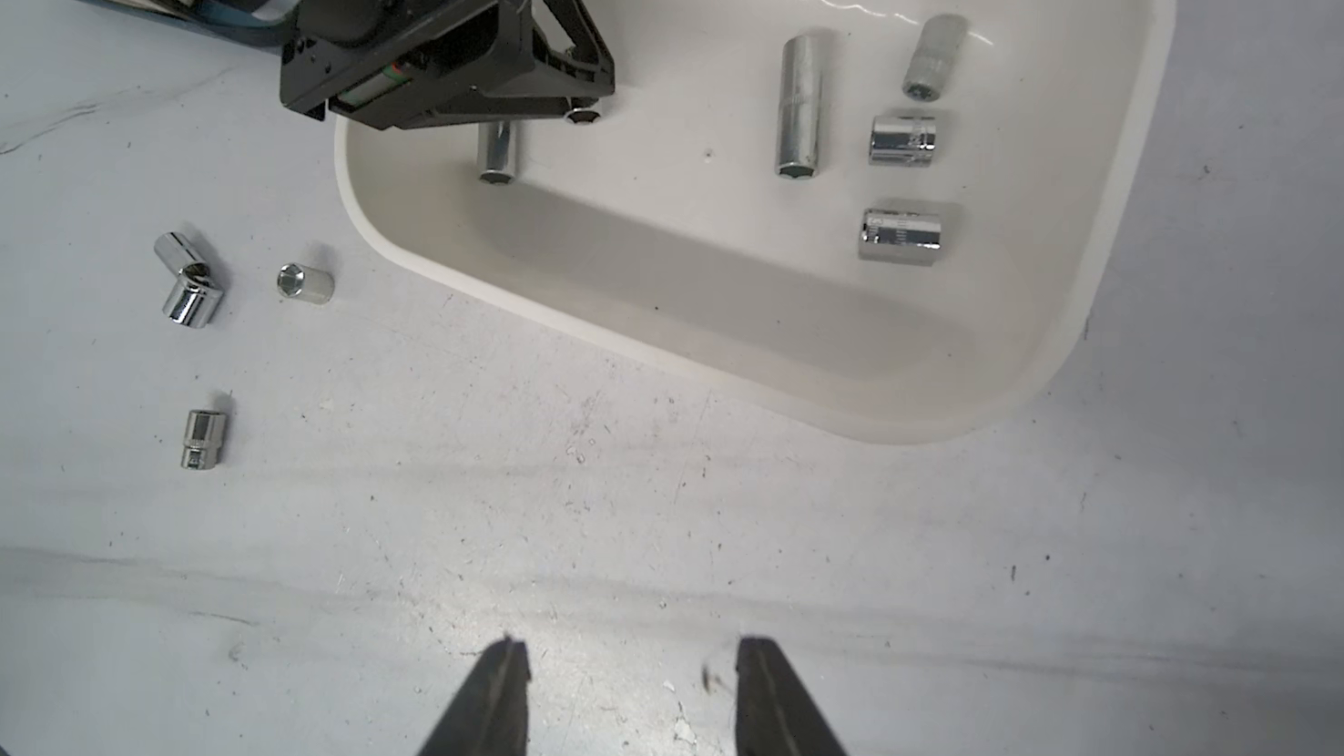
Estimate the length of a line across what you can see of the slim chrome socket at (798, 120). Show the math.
Real span ≈ 5.4 cm
Opposite edges: (795, 178), (805, 33)
Span in the image = √((805 - 795)² + (178 - 33)²) = 145 px
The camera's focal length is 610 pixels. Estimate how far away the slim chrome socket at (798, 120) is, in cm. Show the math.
Distance from the camera = focal length · real span / span in the image = 610 · 5.4 / 145 = 22.7 cm
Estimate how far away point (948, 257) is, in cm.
22.2
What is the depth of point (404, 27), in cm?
15.7
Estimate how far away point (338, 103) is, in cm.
18.3
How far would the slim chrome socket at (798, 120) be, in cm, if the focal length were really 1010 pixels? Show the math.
Distance from the camera = focal length · real span / span in the image = 1010 · 5.4 / 145 = 37.6 cm
